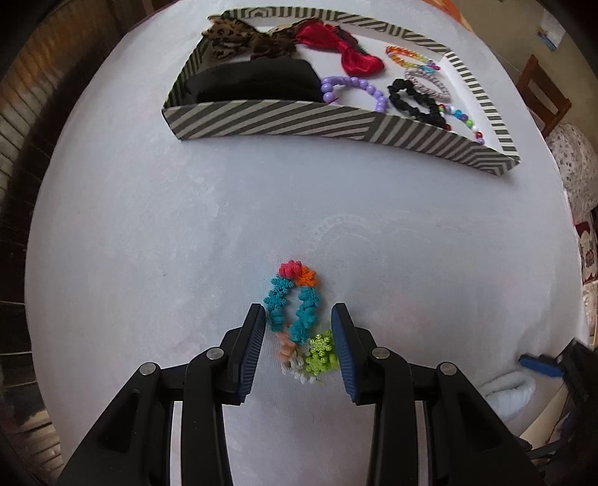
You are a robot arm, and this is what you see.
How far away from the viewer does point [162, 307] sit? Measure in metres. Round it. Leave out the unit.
0.12

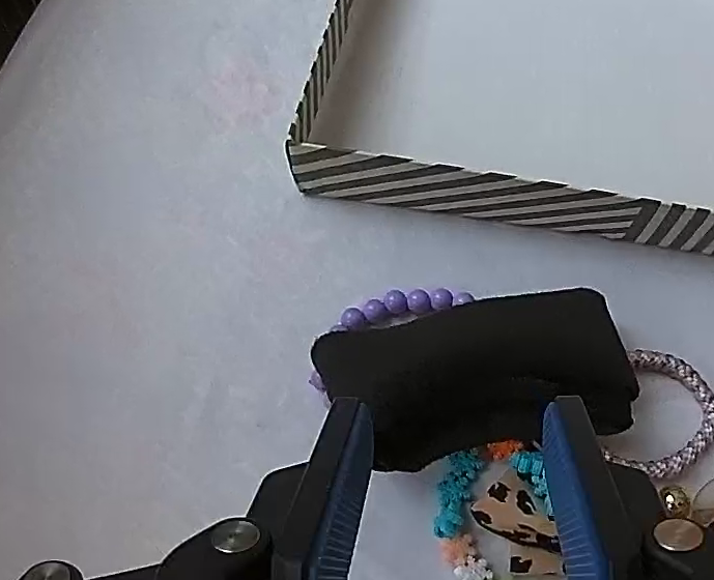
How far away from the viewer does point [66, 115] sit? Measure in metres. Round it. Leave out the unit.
0.31

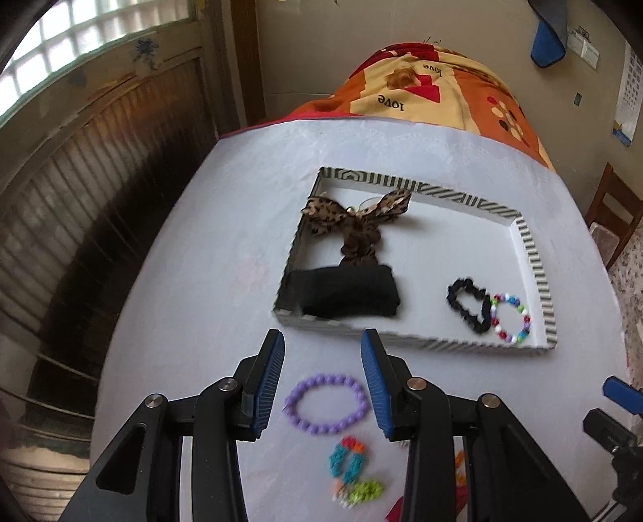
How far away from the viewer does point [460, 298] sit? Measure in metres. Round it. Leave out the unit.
0.26

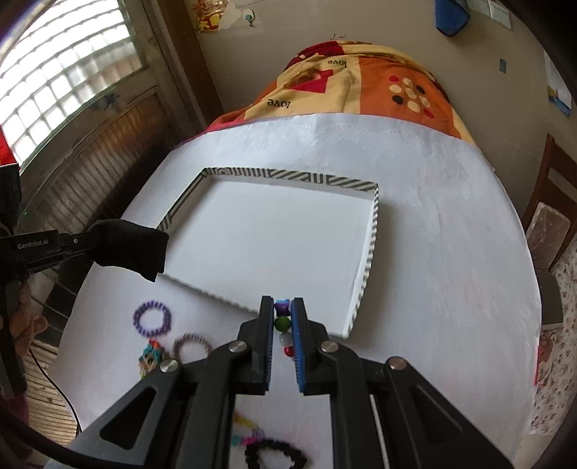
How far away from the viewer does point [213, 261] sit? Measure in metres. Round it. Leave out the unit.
0.31

